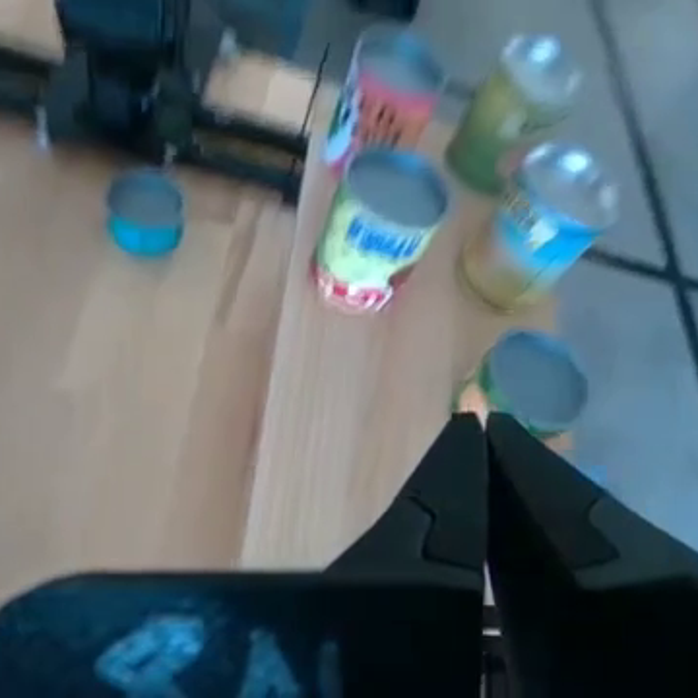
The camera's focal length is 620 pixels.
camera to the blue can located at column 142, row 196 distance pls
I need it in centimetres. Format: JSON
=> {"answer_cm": 52.7}
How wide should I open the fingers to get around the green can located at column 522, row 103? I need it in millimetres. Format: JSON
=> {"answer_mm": 58}
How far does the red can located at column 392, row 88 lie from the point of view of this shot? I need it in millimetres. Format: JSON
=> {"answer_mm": 413}
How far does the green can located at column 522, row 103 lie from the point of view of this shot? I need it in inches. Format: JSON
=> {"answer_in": 17.3}
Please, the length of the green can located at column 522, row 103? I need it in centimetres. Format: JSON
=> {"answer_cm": 12.4}
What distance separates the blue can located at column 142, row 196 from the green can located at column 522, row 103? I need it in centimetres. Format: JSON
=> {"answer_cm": 32.3}
